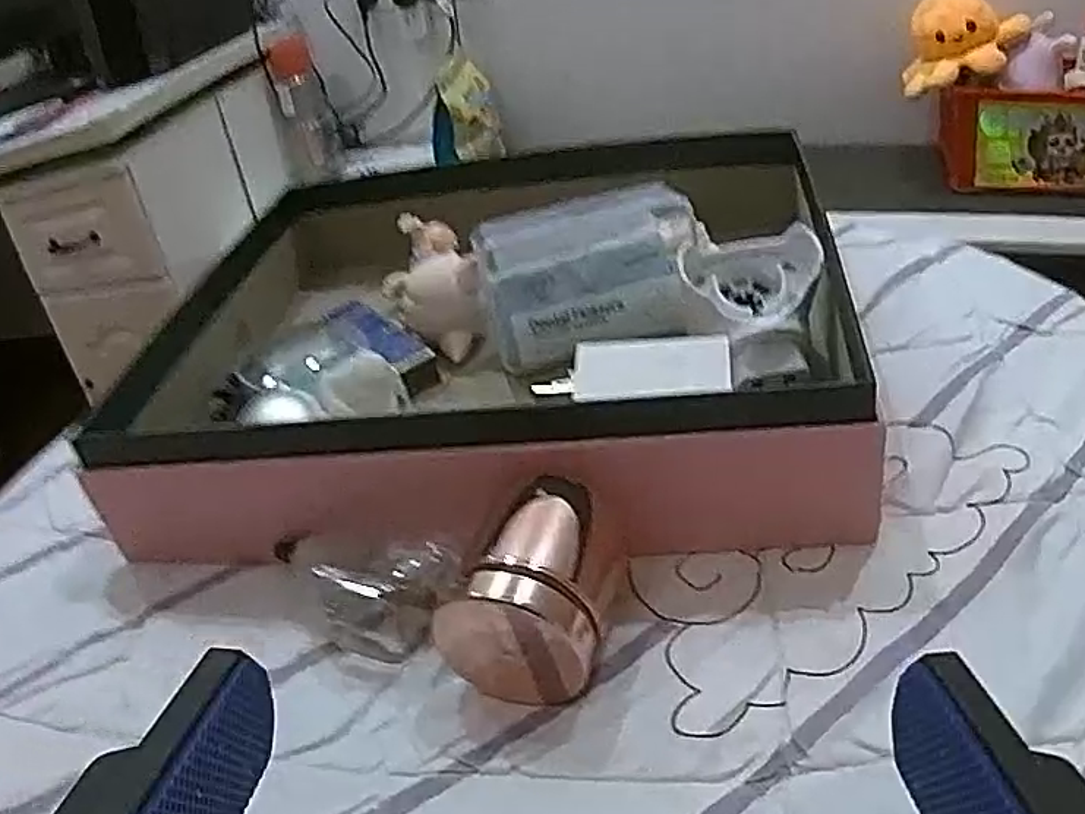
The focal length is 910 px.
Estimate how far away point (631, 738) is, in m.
0.233
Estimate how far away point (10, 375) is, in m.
2.087
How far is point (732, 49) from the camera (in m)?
1.360
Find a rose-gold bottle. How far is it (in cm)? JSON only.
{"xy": [524, 627], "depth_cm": 23.4}
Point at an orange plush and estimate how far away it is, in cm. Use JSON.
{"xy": [956, 32], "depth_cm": 110.4}
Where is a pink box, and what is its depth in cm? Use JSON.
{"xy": [785, 461], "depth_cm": 26.1}
